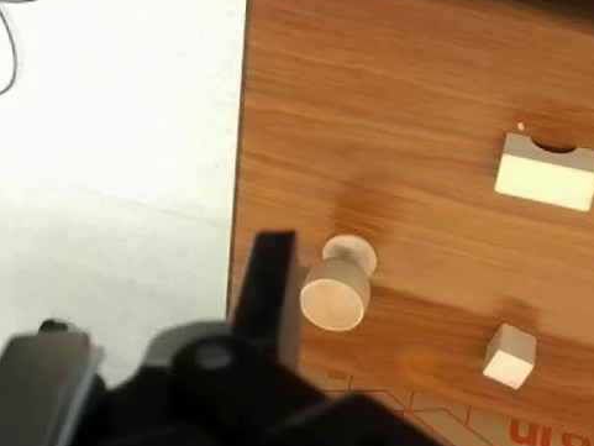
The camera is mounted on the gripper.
What's the range from the camera to the surface at 298,195? No need to be exact. Tell me briefly.
669 mm.
From the camera, how far is the surface at 453,284? No need to be exact. Tell me briefly.
Depth: 673 mm.
how far away is the surface at 385,158 from the surface at 357,261
No need to be exact. Tell me briefly.
approx 81 mm
